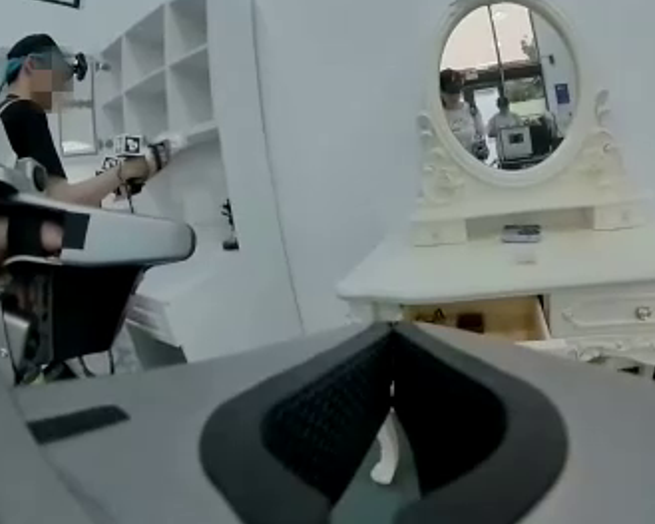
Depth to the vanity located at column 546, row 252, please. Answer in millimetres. 639
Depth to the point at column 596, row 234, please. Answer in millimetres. 631
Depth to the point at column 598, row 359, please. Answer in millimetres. 534
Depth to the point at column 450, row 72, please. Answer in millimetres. 782
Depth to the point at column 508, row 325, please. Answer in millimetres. 652
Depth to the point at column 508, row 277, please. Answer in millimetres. 590
